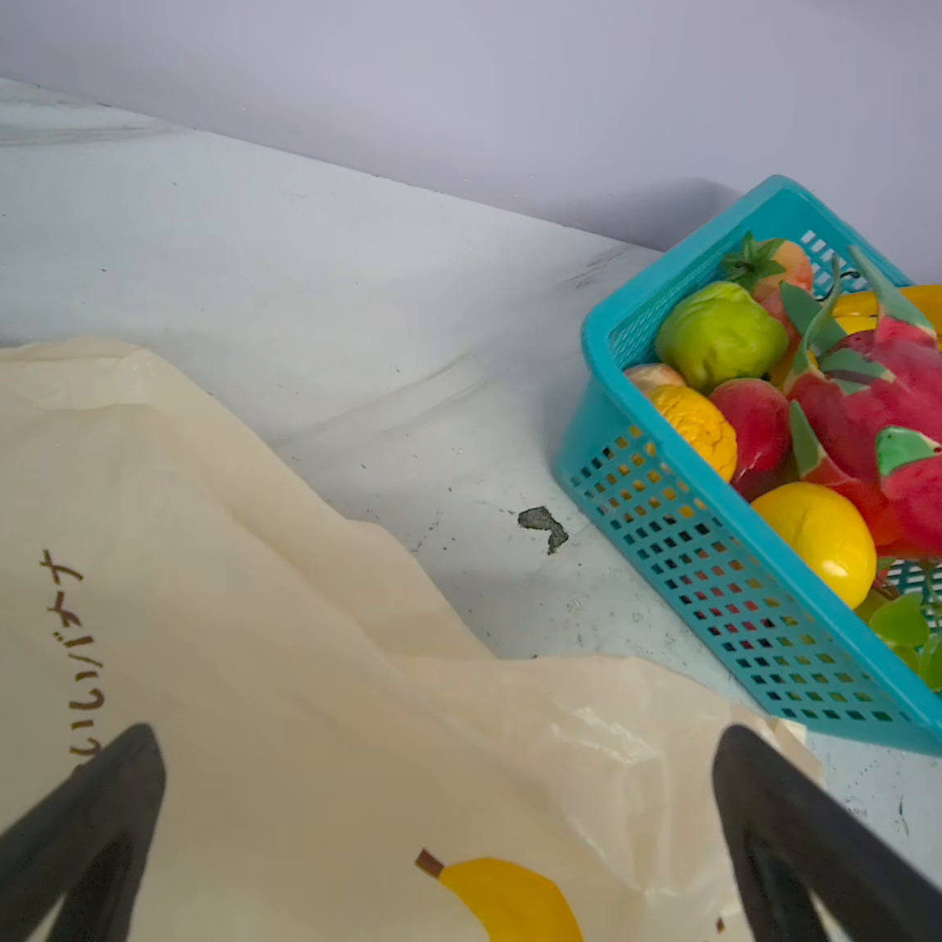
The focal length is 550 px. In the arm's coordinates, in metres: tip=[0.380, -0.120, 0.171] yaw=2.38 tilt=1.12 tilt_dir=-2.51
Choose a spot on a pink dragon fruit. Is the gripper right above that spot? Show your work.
Pink dragon fruit: pixel (906, 417)
Spot straight below the gripper: (304, 823)
Error right in the picture: about 0.235 m
Error up in the picture: about 0.143 m
Picture right, in the arm's axes = (cos(yaw), sin(yaw)) = (cos(2.38), sin(2.38)) = (-0.724, 0.690)
Picture up, in the arm's axes = (-sin(yaw), cos(yaw)) = (-0.690, -0.724)
Move = error right * picture right + error up * picture up = 0.235 * (-0.724, 0.690) + 0.143 * (-0.690, -0.724) = (-0.269, 0.059) m
New position = tip + move = (0.380, -0.120) + (-0.269, 0.059) = (0.111, -0.061) m
Length of the move = sqrt((-0.269)^2 + 0.059^2) = 0.275 m
Lined up (within 0.02 m)? 0.275 >= 0.02, so no
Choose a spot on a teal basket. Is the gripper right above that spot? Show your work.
Teal basket: pixel (792, 641)
Spot straight below the gripper: (304, 823)
Error right in the picture: about 0.212 m
Error up in the picture: about 0.067 m
Picture right, in the arm's axes = (cos(yaw), sin(yaw)) = (cos(2.38), sin(2.38)) = (-0.724, 0.690)
Picture up, in the arm's axes = (-sin(yaw), cos(yaw)) = (-0.690, -0.724)
Move = error right * picture right + error up * picture up = 0.212 * (-0.724, 0.690) + 0.067 * (-0.690, -0.724) = (-0.200, 0.098) m
New position = tip + move = (0.380, -0.120) + (-0.200, 0.098) = (0.180, -0.022) m
Length of the move = sqrt((-0.200)^2 + 0.098^2) = 0.223 m
Lined up (within 0.02 m)? 0.223 >= 0.02, so no
